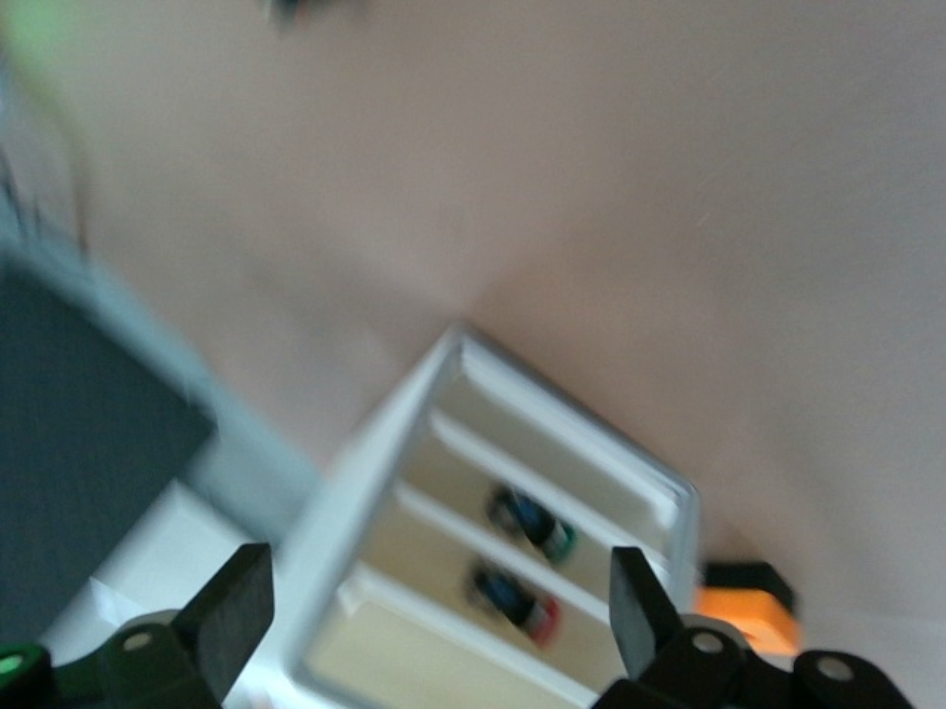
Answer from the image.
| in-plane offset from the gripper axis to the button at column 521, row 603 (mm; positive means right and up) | (45, -157) |
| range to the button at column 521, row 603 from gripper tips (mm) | 324 |
